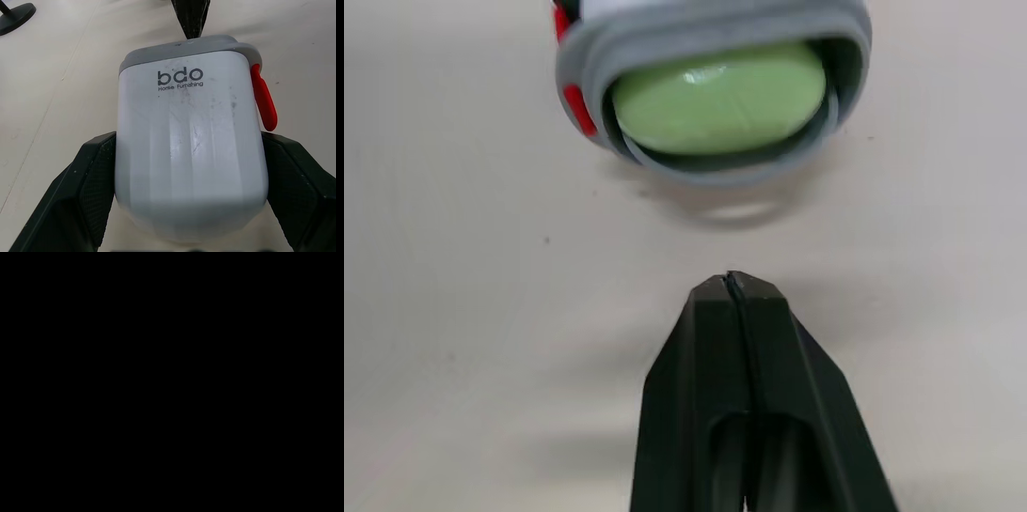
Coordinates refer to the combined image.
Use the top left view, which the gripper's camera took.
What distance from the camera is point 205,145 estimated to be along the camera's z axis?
2.93 inches

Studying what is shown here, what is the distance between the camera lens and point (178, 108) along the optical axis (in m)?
0.082

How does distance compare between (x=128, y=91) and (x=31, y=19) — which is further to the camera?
(x=31, y=19)

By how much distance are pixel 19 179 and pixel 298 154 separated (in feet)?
0.618

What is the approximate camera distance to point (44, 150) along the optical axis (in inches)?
6.75

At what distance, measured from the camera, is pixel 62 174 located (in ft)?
0.209

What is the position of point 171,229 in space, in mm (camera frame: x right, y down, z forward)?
(1, 37, 73)

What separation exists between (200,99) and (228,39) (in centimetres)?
3.4

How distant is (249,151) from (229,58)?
0.133ft

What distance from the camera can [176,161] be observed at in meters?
0.074

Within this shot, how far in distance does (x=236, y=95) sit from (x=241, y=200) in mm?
39

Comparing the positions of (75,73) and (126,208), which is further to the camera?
(75,73)

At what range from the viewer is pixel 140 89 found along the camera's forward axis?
91 mm

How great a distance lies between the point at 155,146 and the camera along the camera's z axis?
0.078m

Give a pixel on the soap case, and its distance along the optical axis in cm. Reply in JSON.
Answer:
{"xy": [191, 141], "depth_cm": 7.6}

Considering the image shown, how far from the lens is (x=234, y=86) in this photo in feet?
0.273

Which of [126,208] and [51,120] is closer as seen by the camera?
[126,208]

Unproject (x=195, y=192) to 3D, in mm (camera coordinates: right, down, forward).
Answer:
(9, 23, 70)
